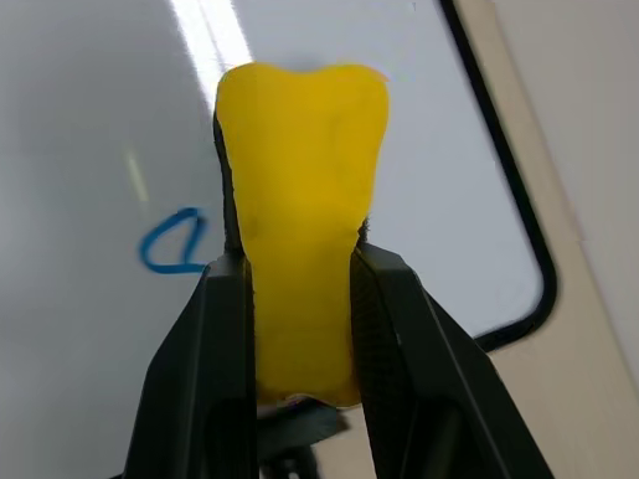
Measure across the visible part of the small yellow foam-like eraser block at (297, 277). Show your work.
Physical size: about 6.2 cm
Opposite edges: (295, 395), (303, 72)
Apparent size = sqrt((303 - 295)^2 + (395 - 72)^2) = 323 px
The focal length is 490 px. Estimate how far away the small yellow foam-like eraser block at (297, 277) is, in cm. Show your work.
Distance from the camera = focal length * physical size / apparent size = 490 * 6.2 / 323 = 9.4 cm
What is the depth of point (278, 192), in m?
0.093
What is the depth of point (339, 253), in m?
0.091
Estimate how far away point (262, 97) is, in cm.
9.6
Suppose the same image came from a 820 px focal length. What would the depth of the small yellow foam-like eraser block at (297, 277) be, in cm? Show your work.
Distance from the camera = focal length * physical size / apparent size = 820 * 6.2 / 323 = 15.7 cm
